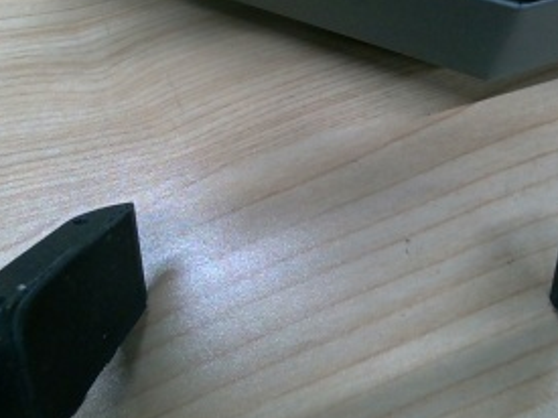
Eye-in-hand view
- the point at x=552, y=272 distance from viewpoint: 97 mm
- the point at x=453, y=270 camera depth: 98 mm
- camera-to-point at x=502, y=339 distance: 92 mm
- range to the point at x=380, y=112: 117 mm
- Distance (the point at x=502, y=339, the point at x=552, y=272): 21 mm
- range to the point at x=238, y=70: 126 mm
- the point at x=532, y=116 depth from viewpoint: 114 mm
